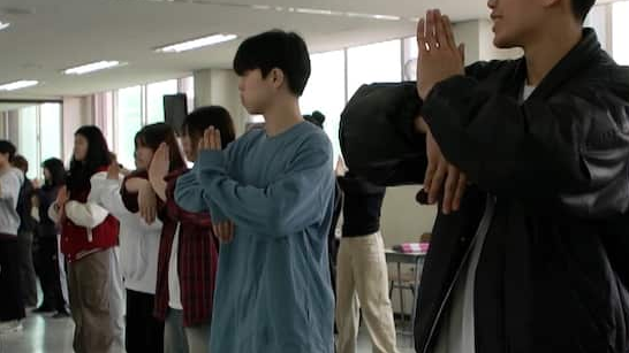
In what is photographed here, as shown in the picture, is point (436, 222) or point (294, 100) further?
point (294, 100)

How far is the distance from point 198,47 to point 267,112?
29.2 feet

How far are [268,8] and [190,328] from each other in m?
5.64

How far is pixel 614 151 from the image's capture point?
1.57m

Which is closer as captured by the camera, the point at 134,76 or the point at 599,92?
the point at 599,92

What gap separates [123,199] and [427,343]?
3646 mm

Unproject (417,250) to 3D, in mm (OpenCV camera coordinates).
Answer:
(912, 652, 9079)

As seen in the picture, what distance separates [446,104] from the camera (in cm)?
154

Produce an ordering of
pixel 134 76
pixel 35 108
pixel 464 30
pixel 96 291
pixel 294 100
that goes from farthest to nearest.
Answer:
1. pixel 35 108
2. pixel 134 76
3. pixel 464 30
4. pixel 96 291
5. pixel 294 100

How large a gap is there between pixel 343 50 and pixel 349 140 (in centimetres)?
1101

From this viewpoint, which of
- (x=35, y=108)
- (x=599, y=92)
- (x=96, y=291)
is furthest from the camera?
(x=35, y=108)

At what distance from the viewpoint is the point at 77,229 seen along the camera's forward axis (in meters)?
7.15

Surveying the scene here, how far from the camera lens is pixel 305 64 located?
328 cm

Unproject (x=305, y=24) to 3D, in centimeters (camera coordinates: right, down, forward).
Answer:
(-8, -151, 1043)

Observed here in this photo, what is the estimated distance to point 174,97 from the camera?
10.7m

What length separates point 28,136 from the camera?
21.1m

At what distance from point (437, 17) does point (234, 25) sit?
896 cm

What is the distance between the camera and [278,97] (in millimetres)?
3185

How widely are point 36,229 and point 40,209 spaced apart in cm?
50

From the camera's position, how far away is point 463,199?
5.81 ft

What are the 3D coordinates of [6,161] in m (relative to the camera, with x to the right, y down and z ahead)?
(-2.56, -0.12, 8.72)

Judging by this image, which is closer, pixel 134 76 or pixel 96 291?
pixel 96 291

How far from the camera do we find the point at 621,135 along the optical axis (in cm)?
158
